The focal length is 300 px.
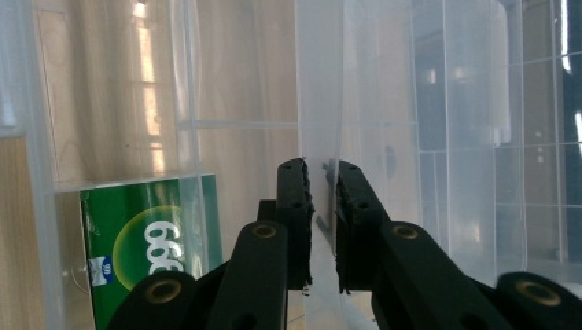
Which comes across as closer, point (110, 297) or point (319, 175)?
point (319, 175)

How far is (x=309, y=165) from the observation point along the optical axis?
0.363ft

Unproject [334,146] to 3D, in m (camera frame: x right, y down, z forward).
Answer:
(0.015, -0.006, 0.104)

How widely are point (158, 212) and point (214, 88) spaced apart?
15.0 cm

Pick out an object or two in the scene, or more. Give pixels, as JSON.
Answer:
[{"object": "see-through panel", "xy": [319, 103]}]

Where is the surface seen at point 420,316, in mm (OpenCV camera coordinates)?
(22, 26, 50)

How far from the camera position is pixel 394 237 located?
0.226ft

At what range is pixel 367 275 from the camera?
0.259ft

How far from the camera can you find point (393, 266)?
0.063 m

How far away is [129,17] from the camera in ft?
0.782

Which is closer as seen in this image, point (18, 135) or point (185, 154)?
point (18, 135)

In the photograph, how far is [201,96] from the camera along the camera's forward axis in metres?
0.274

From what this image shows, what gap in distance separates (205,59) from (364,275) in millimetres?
255

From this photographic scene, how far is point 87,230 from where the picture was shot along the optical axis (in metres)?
0.152

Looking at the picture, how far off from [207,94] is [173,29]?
0.061 metres

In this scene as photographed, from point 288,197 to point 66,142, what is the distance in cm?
20.8

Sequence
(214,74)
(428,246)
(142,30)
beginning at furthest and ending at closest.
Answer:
(214,74)
(142,30)
(428,246)

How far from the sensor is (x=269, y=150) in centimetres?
31.9
